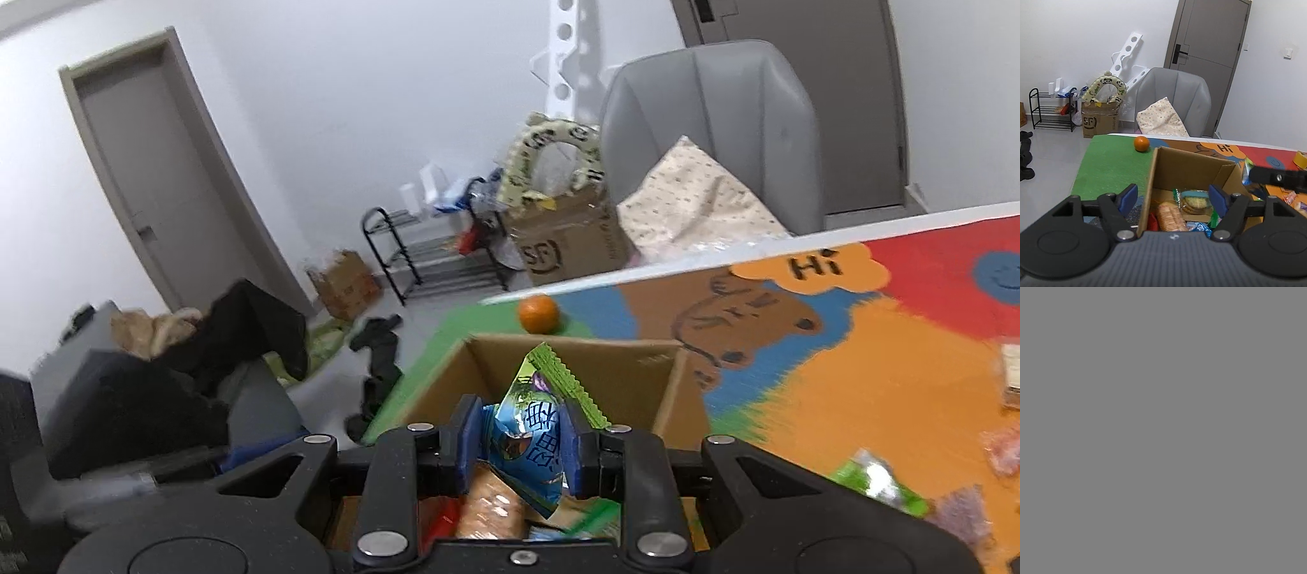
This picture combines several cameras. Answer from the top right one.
Which of the point at (1159, 59) and the open cardboard box at (1190, 163) is at the front, depth-wise? Tell me briefly.
Answer:
The open cardboard box at (1190, 163) sits closer.
Tell me which of the point at (1149, 104) and the point at (1111, 137) is more distant from the lens. Tell me briefly.
Answer:
Looks like the point at (1149, 104).
Order the round orange at (1141, 143) and the point at (1242, 70) by distance to the camera: which is closest? Tell me briefly.
Answer:
I'd say the round orange at (1141, 143).
